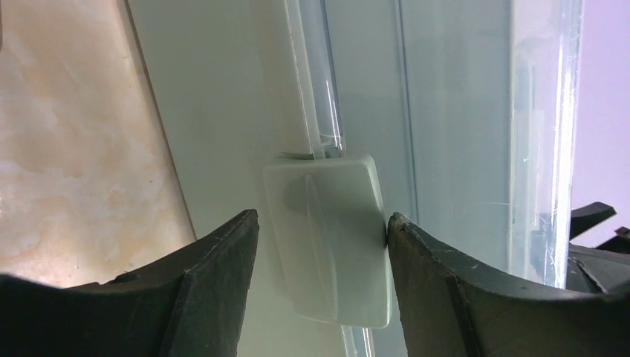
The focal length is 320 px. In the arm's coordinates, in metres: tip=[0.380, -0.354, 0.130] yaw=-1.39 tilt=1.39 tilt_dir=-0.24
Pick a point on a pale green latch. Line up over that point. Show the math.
Pale green latch: pixel (327, 238)
Spot straight below the gripper: (320, 220)
Error right in the picture ≈ 0.009 m
Error up in the picture ≈ -0.008 m
Picture right, in the arm's axes = (cos(yaw), sin(yaw)) = (cos(-1.39), sin(-1.39)) = (0.180, -0.984)
Picture up, in the arm's axes = (-sin(yaw), cos(yaw)) = (0.984, 0.180)
Move = error right × picture right + error up × picture up = 0.009 × (0.180, -0.984) + (-0.008) × (0.984, 0.180) = (-0.006, -0.010) m
New position = tip + move = (0.380, -0.354) + (-0.006, -0.010) = (0.374, -0.364) m
Distance to move = √((-0.006)² + (-0.010)²) = 0.012 m
Lined up to begin with (within 0.02 m)? 0.012 < 0.02, so yes
